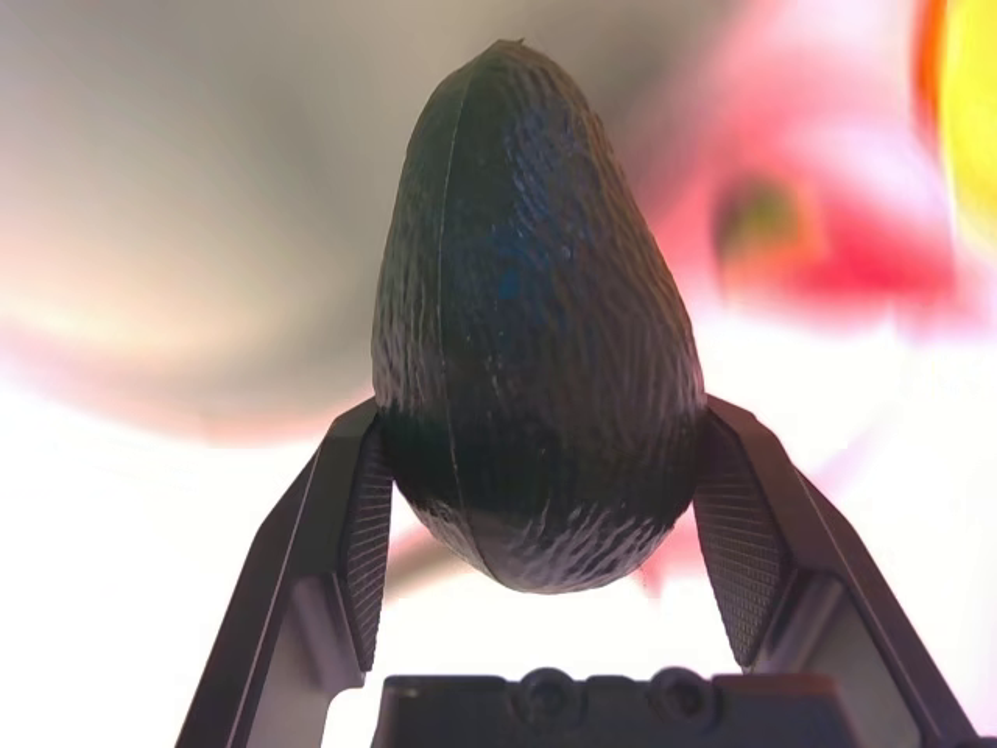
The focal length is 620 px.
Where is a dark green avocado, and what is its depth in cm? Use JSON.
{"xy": [538, 377], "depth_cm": 9.6}
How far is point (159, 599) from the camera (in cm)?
19.9
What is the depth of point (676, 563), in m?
0.26
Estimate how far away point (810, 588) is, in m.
0.09
